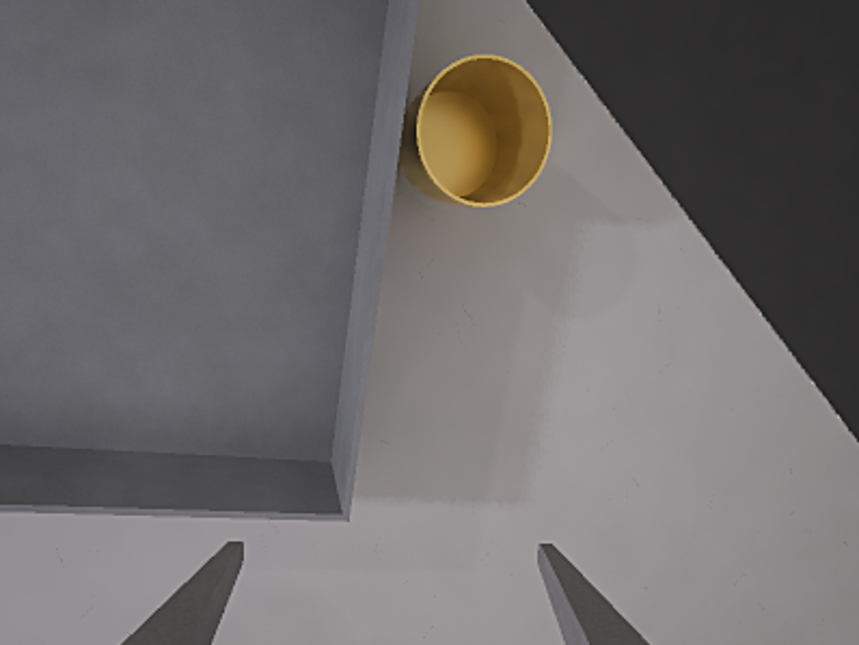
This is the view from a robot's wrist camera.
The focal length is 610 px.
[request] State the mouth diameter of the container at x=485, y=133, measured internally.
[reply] 5.7 centimetres
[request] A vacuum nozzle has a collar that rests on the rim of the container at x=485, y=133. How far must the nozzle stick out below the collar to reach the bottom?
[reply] 5.7 centimetres
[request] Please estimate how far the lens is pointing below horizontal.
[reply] 73 deg
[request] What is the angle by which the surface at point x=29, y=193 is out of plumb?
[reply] 90 deg
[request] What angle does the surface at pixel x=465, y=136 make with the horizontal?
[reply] 0 deg
